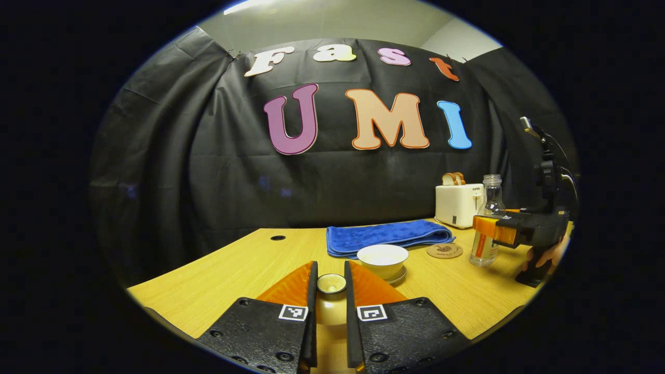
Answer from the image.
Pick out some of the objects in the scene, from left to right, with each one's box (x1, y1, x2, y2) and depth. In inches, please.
1. colourful letter: [264, 84, 318, 155], 24.4 in
2. blue towel: [326, 220, 455, 259], 15.9 in
3. colourful letter: [345, 89, 430, 150], 23.3 in
4. white bowl: [356, 244, 409, 279], 8.6 in
5. round wooden coaster: [427, 243, 463, 259], 11.4 in
6. white toaster: [435, 183, 485, 229], 16.9 in
7. colourful letter: [437, 101, 472, 149], 23.0 in

